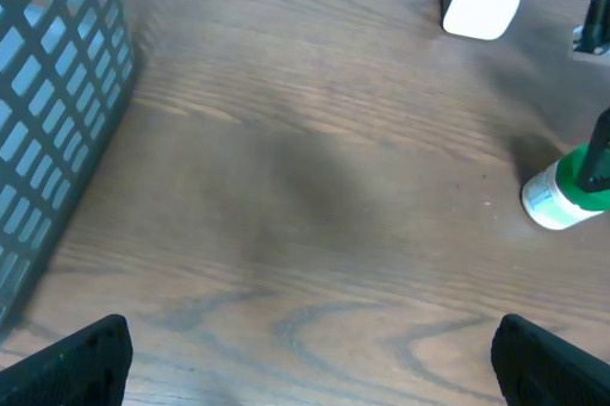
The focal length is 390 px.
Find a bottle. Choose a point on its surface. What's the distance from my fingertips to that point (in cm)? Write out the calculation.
Where the fingertips would meet: at (305, 336), depth ≈ 9.5 cm
Bottle: at (559, 205), depth ≈ 39.3 cm
Forward = object depth − fingertip depth = 39.3 − 9.5 = 29.8 cm
Right of the fingertips ≈ 25.6 cm
Down from the fingertips ≈ -2.7 cm
Distance = √(forward² + right² + down²) = √(29.8² + 25.6² + (-2.7)²) = 39.4 cm
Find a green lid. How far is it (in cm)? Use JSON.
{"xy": [607, 199], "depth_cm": 36.1}
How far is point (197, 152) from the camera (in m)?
0.415
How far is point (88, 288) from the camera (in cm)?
34.8
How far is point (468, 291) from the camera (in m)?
0.398
